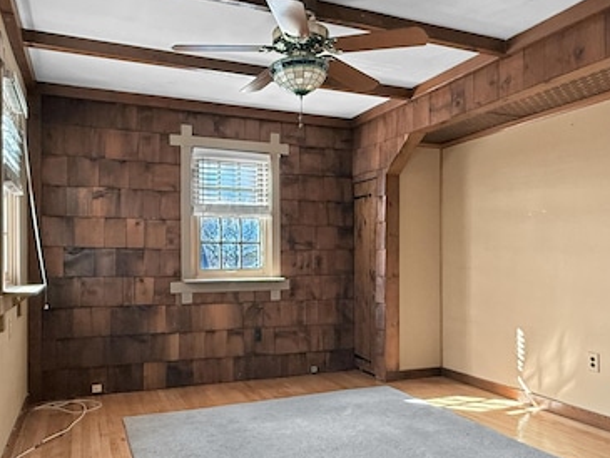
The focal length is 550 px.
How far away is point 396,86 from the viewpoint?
184 inches

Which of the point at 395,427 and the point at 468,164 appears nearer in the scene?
the point at 395,427

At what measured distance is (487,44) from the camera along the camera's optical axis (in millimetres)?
3616

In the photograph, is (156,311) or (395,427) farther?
(156,311)

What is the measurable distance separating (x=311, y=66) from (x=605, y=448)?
2.89m

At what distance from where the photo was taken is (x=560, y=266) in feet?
13.5

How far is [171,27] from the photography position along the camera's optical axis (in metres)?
3.51

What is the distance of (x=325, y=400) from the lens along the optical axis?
436 centimetres

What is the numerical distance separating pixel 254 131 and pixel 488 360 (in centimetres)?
302

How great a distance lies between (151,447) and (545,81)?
331cm

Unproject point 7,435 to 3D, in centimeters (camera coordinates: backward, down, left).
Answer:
(-326, 126, 180)

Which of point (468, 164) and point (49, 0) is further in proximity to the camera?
point (468, 164)

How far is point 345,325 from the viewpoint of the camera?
5593 millimetres

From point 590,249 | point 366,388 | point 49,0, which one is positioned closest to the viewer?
point 49,0

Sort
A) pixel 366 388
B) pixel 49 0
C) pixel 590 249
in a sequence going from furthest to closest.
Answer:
pixel 366 388, pixel 590 249, pixel 49 0

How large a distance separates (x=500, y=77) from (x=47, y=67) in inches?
128

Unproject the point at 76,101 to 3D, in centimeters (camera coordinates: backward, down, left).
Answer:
(-476, -105, 191)

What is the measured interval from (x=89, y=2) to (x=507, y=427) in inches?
147

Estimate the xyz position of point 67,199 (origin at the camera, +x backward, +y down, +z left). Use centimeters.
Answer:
(-465, -22, 197)

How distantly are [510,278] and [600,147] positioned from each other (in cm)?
127

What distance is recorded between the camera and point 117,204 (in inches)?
189

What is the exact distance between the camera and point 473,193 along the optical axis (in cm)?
504

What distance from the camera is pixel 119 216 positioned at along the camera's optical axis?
4797 mm
